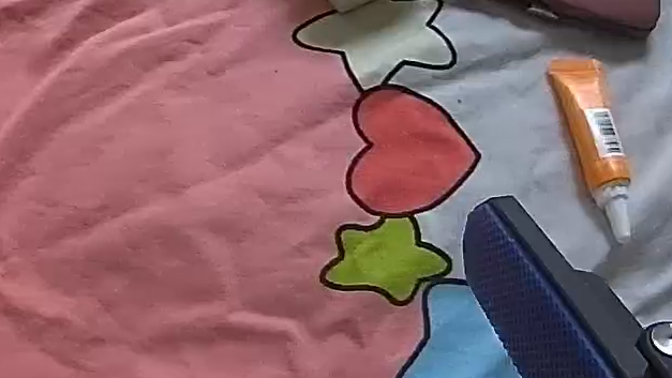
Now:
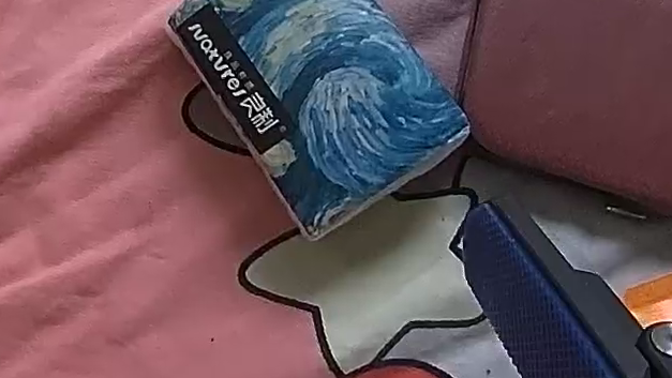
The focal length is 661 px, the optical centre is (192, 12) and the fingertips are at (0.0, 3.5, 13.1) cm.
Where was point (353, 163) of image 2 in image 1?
out of view
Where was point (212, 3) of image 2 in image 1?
out of view
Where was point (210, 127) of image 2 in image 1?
out of view
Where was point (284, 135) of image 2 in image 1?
out of view
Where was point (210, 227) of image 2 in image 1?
[274, 9]
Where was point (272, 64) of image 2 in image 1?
out of view
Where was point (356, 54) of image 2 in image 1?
out of view
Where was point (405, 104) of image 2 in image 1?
out of view
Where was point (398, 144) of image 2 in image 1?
out of view
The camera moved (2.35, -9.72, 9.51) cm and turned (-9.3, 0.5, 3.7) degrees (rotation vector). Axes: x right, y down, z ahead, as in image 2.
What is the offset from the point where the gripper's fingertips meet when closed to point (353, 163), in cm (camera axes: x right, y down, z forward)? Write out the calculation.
Same point in image 1: out of view, so can't triangulate
Depth ≈ 13.7 cm
Right of the camera ≈ 3.5 cm
Down from the camera ≈ 3.3 cm
From the fingertips = (right, down, depth) - fingertips = (3.5, 3.3, 13.7) - (0.0, 3.5, 13.1) = (3.5, -0.2, 0.6) cm
Between the fingers? maybe
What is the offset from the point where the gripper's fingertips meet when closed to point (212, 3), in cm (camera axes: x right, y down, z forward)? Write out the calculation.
Same point in image 1: out of view, so can't triangulate
Depth ≈ 15.7 cm
Right of the camera = (x - centre x) · depth / focal length = (212 - 192) · 15.7 / 661 = 0.5 cm
Down from the camera = (y - centre y) · depth / focal length = (3 - 12) · 15.7 / 661 = -0.2 cm
From the fingertips = (right, down, depth) - fingertips = (0.5, -0.2, 15.7) - (0.0, 3.5, 13.1) = (0.5, -3.7, 2.6) cm
Between the fingers? no
